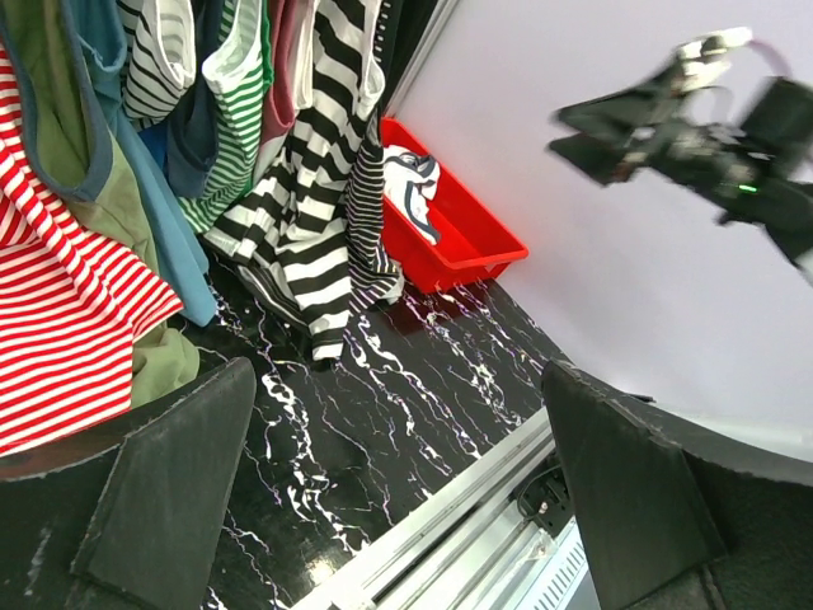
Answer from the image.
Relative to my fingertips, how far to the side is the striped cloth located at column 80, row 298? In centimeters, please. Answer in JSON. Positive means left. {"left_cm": 24.2}
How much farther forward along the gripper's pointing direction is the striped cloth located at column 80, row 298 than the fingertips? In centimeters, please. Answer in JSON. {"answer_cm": 15.9}
